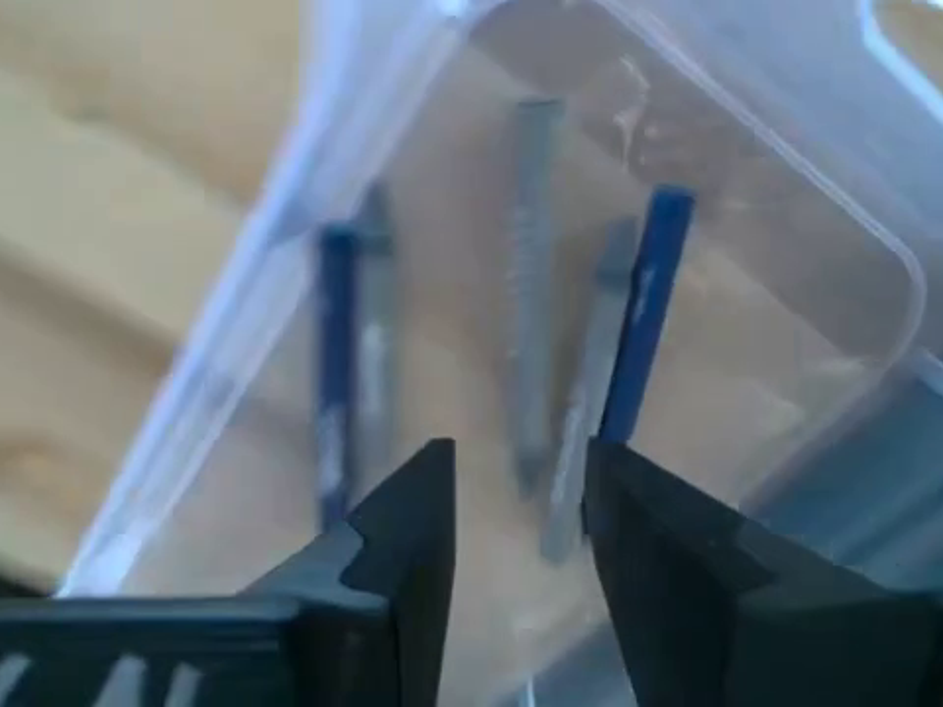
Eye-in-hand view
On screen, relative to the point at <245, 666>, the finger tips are higher.
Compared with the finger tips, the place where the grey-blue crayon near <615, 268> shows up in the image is higher.
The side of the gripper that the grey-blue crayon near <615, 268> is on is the right.
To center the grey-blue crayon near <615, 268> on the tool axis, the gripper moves 2.0 centimetres right and 2.6 centimetres up.
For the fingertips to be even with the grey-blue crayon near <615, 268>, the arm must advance 3.5 centimetres.
